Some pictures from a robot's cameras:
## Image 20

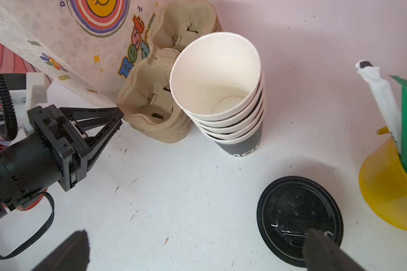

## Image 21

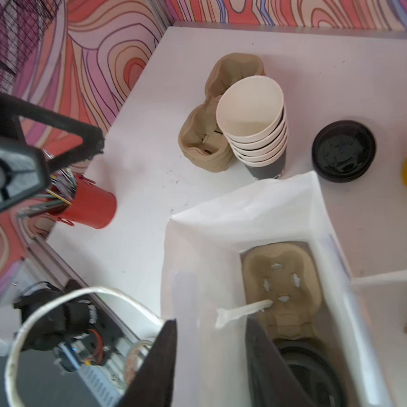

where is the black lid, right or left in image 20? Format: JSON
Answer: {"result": "right"}
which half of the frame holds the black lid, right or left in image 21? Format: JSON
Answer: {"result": "right"}
